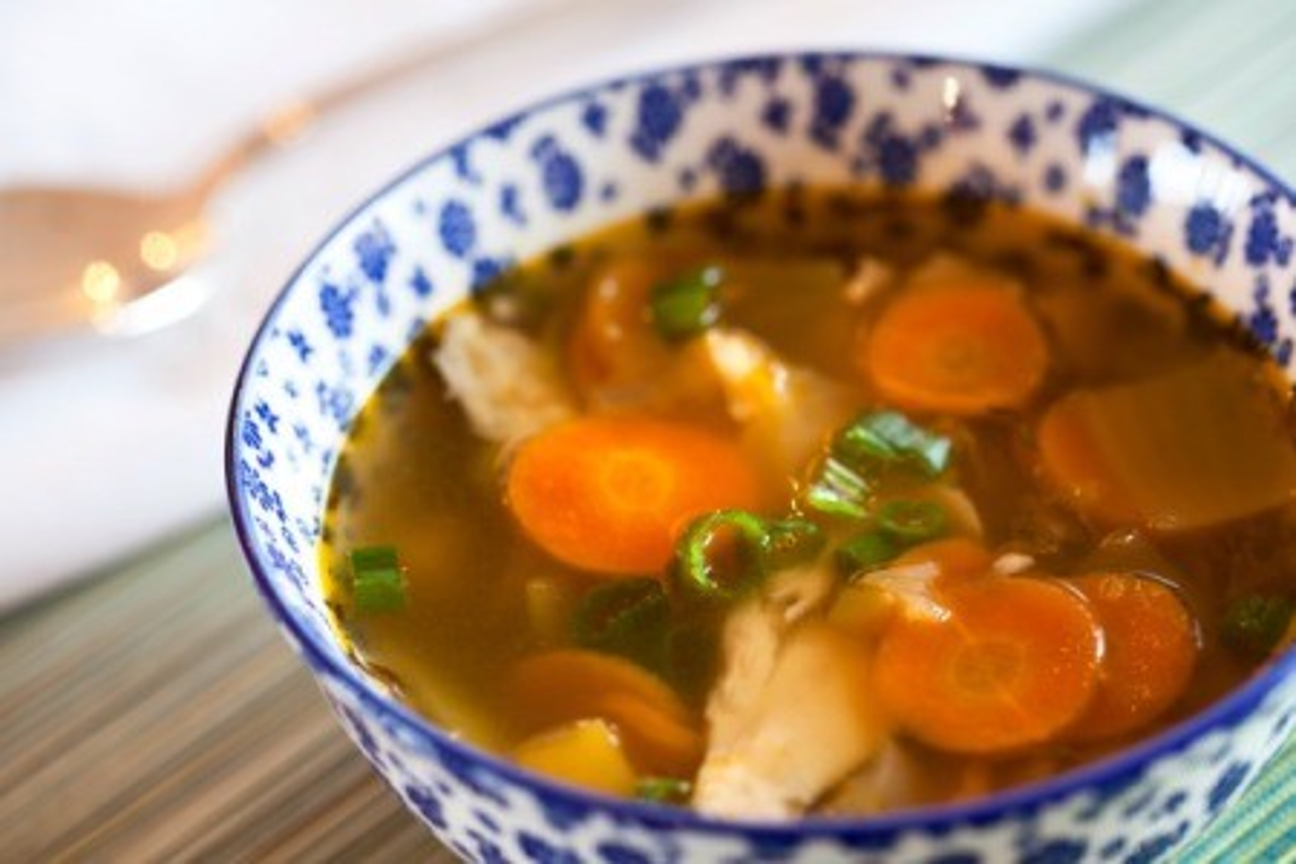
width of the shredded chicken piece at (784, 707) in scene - 17mm.
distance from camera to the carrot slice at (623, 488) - 274mm.
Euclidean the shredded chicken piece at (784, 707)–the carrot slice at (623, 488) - 37mm.
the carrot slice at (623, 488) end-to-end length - 27mm.
